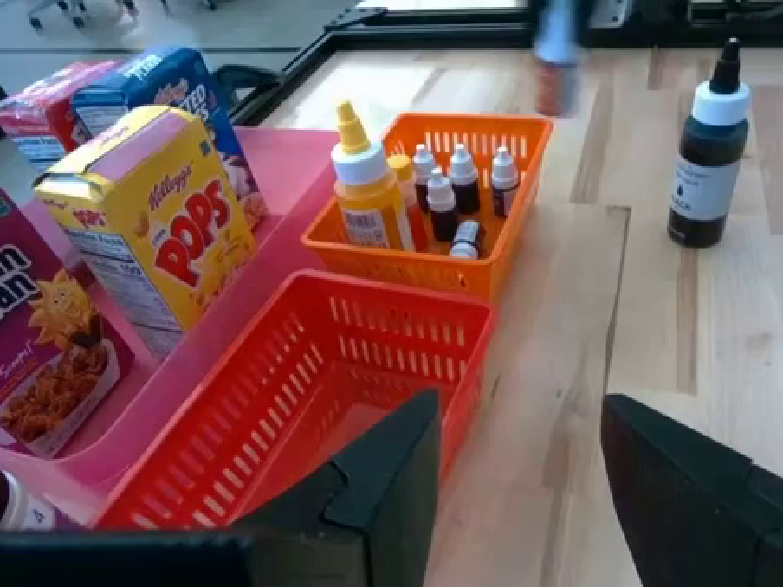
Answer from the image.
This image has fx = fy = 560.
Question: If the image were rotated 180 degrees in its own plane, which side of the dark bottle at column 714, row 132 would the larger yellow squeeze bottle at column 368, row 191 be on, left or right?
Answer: right

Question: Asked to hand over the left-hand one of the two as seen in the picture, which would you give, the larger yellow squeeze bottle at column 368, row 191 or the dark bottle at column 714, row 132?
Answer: the larger yellow squeeze bottle

